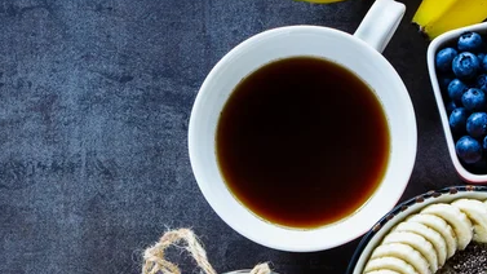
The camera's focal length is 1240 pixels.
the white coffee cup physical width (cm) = 11.3
